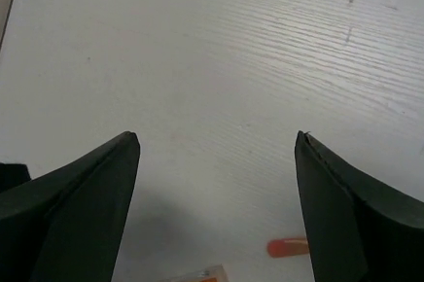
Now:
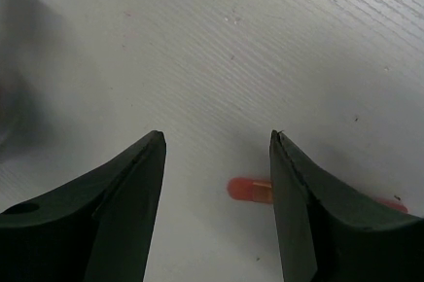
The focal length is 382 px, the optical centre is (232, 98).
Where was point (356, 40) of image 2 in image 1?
[329, 122]
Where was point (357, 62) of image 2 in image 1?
[334, 136]
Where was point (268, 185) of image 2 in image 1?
[297, 240]
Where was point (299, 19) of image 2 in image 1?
[289, 117]
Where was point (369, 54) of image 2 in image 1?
[340, 129]
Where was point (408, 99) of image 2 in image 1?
[376, 153]
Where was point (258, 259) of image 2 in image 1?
out of view
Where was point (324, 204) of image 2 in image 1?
on the gripper
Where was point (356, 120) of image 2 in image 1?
hidden
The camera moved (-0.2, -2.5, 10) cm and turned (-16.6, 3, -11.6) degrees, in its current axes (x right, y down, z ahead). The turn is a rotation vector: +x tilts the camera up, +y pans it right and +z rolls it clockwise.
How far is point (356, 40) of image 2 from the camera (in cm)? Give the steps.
Match in image 1: (329, 122)
Lens distortion: small
Without the rotation = (329, 122) rotated by (16.6, -3, 11.6) degrees = (314, 28)
Disparity in x = 314 - 356 = -42 px
Pixels from centre = 314 - 232 = 82 px
Depth = (focal length × move right - pixels from centre × move ahead) / disparity = (382 × (-0.2) - 82 × 10) / (-42) = (-76.4 - 820) / (-42) = -896.4 / (-42) = 21.3 cm
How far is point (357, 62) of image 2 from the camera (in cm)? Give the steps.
Match in image 1: (334, 136)
Lens distortion: small
Without the rotation = (334, 136) rotated by (16.6, -3, 11.6) degrees = (315, 43)
Disparity in x = 315 - 357 = -42 px
Pixels from centre = 315 - 232 = 83 px
Depth = (focal length × move right - pixels from centre × move ahead) / disparity = (382 × (-0.2) - 83 × 10) / (-42) = (-76.4 - 830) / (-42) = -906.4 / (-42) = 21.6 cm
